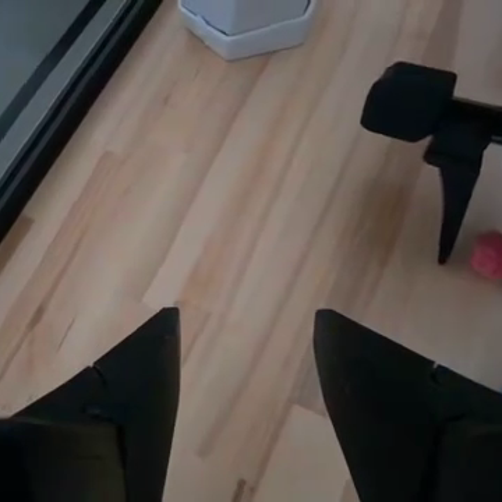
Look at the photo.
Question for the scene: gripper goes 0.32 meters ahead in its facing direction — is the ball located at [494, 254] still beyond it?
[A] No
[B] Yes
[A]
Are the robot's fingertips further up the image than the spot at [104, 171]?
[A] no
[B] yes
[A]
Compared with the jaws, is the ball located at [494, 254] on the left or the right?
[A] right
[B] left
[A]
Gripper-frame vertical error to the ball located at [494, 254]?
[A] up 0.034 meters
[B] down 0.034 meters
[B]
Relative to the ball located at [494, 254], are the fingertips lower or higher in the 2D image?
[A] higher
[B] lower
[B]
